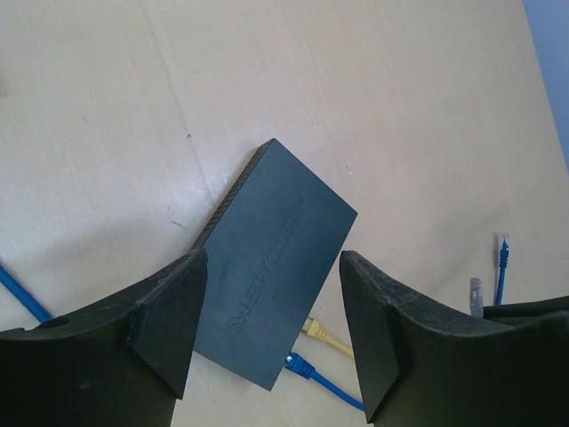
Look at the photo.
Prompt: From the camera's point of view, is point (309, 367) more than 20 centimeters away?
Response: Yes.

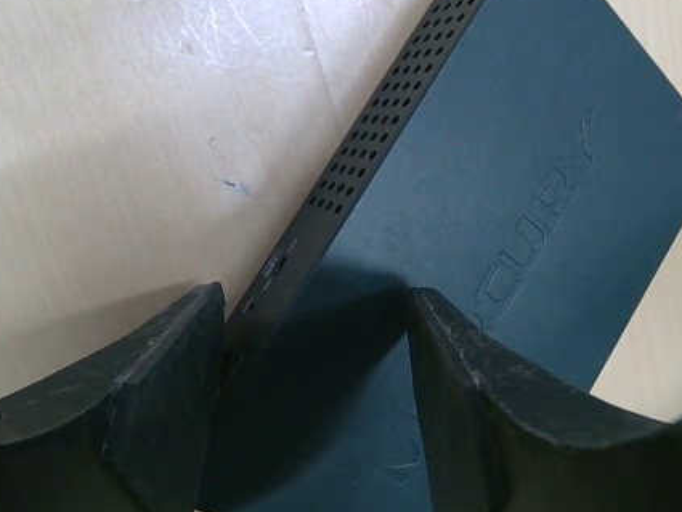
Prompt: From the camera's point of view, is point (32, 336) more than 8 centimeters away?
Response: Yes.

